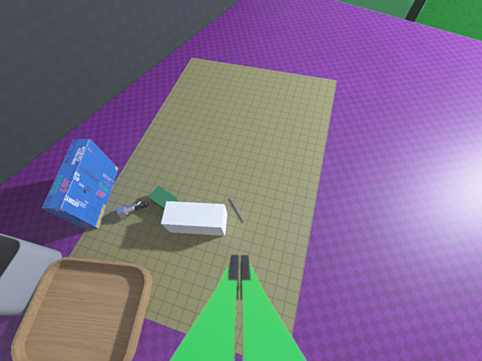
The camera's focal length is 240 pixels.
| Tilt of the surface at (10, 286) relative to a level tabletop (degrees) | 90 |
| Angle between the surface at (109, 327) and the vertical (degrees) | 90 |
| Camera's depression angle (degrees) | 61 |
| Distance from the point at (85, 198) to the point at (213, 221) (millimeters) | 242 |
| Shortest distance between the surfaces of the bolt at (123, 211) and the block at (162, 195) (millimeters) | 8 |
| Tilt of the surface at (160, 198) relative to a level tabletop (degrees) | 0 |
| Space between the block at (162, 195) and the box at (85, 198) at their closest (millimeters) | 98 |
